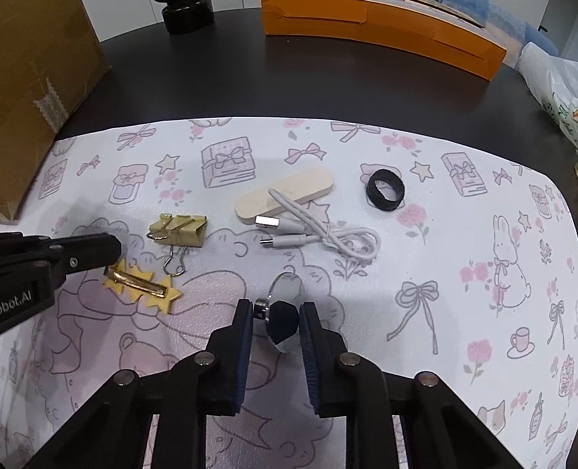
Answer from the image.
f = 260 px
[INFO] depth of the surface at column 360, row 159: 17.9 cm
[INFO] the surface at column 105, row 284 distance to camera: 14.1 cm
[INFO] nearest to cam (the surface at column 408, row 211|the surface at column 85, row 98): The surface at column 408, row 211
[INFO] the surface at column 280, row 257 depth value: 14.9 cm
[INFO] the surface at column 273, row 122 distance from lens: 19.4 cm
